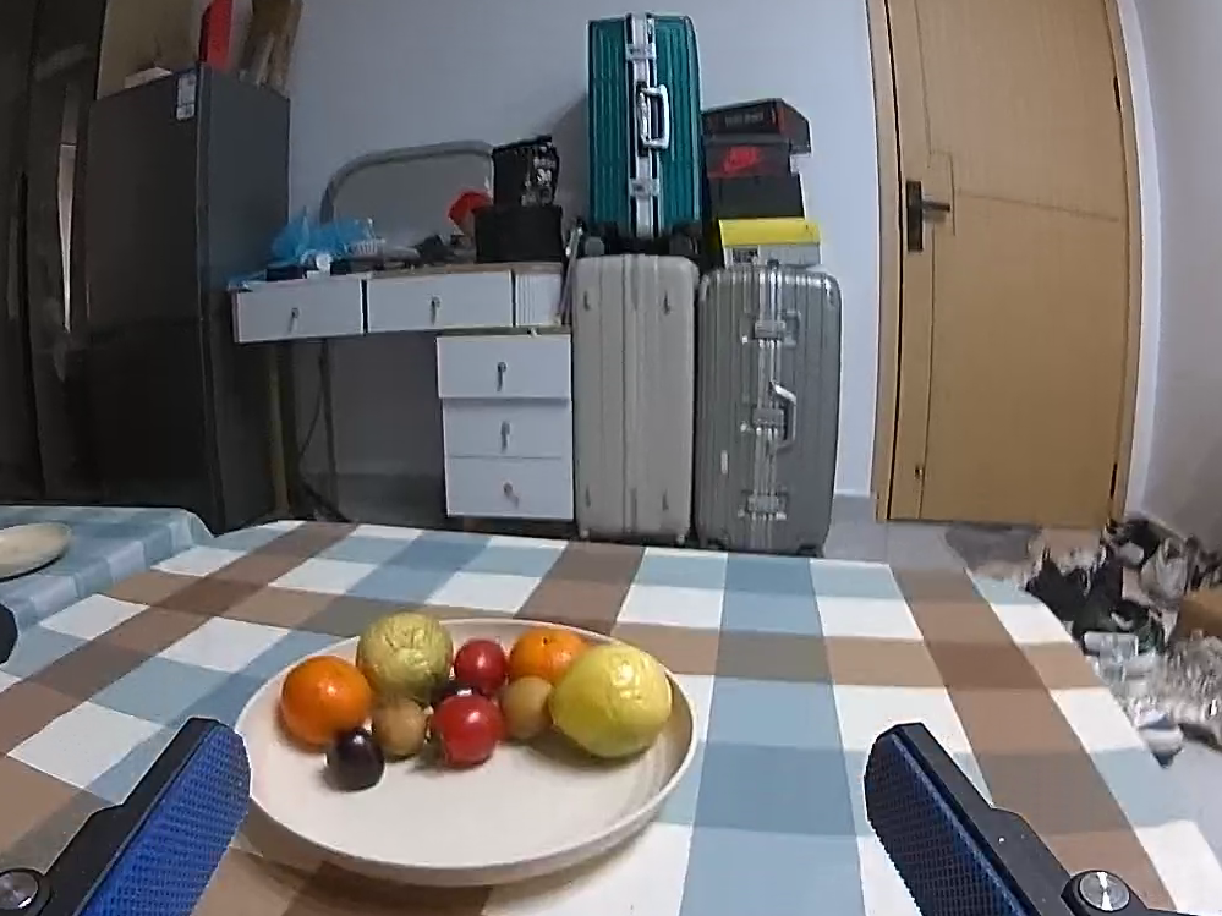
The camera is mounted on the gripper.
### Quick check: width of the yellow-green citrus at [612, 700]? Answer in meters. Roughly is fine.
0.06 m

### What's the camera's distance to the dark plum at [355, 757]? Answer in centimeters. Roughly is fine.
35 cm

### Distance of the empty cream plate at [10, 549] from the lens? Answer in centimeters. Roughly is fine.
97 cm

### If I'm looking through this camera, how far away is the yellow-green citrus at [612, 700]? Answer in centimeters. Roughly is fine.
36 cm

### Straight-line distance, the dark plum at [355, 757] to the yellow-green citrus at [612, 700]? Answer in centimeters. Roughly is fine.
13 cm

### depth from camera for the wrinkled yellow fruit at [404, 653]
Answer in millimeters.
408 mm

